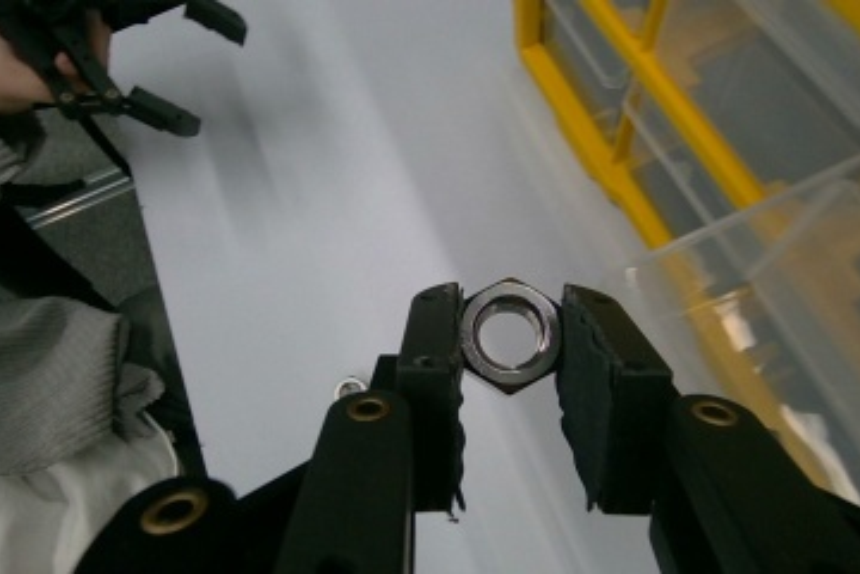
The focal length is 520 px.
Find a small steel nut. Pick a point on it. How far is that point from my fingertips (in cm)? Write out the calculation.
Where the fingertips would meet: pixel (499, 317), depth ≈ 11.2 cm
Small steel nut: pixel (510, 295), depth ≈ 11.3 cm
Ahead = object depth − fingertip depth = 11.3 − 11.2 = 0.1 cm
Right of the fingertips ≈ 0.2 cm
Down from the fingertips ≈ -0.5 cm
Total distance = √(ahead² + right² + down²) = √(0.1² + 0.2² + (-0.5)²) = 0.5 cm
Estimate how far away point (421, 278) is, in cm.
36.2
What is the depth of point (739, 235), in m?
0.152
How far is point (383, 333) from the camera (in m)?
0.350
